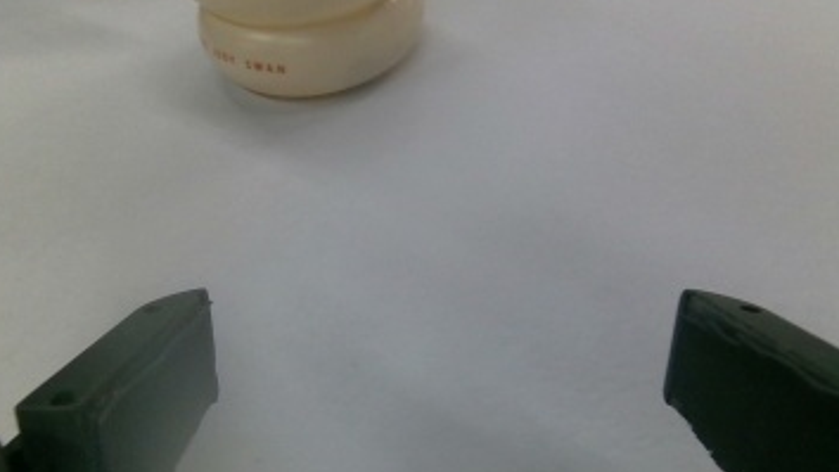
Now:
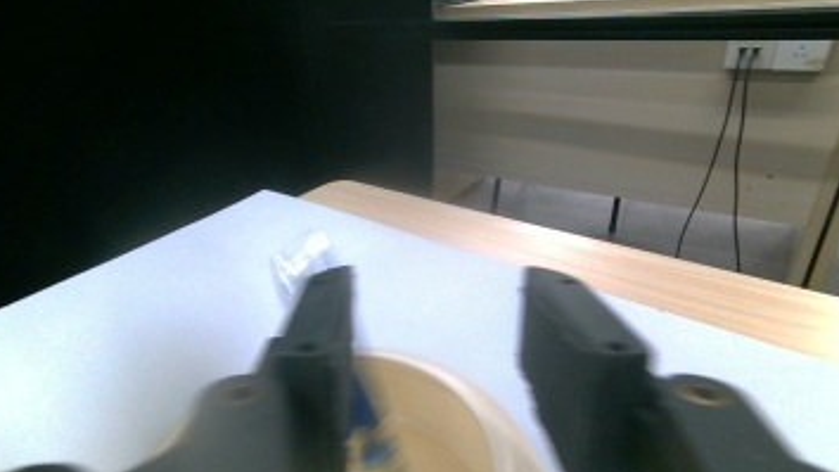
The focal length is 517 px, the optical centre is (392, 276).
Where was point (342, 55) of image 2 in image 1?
out of view
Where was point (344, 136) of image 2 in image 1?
out of view
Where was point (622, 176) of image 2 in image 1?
out of view
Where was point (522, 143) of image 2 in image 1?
out of view
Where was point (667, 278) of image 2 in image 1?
out of view
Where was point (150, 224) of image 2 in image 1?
out of view
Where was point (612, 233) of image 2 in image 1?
out of view
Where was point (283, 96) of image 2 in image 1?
out of view
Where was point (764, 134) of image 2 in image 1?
out of view
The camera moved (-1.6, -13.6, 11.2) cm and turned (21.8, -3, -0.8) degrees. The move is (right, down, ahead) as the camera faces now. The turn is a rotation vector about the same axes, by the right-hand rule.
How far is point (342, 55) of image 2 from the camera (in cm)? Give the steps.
In image 1: out of view, so can't triangulate
Estimated depth ≈ 103.5 cm
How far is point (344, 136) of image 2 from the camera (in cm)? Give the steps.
In image 1: out of view, so can't triangulate
Estimated depth ≈ 107.6 cm
